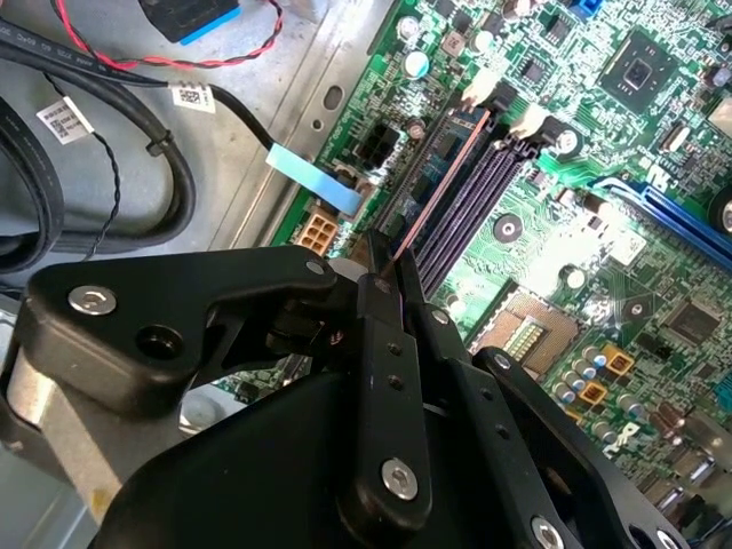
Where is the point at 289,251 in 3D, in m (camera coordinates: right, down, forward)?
(-0.019, -0.006, 0.114)

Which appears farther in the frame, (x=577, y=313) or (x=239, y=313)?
(x=577, y=313)

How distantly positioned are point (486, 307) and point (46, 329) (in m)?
0.167

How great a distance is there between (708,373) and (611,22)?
0.171m

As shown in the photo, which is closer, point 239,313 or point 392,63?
point 239,313

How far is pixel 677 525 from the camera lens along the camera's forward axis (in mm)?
225

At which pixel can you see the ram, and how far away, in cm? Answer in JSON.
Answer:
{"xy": [440, 184], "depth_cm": 16.7}

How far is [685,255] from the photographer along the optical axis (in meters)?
0.196

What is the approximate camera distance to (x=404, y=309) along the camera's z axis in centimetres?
13.1

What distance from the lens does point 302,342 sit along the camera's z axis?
10.9 centimetres

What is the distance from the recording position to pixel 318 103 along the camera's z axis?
0.172 meters

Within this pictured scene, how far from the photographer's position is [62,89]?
0.158 meters

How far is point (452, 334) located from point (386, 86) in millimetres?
94

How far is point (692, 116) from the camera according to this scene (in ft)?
0.570

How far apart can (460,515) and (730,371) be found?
225 millimetres

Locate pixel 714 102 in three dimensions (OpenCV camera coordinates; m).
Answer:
(0.135, -0.066, 0.173)

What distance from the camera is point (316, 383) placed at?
8.3 centimetres

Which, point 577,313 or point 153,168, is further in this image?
point 577,313
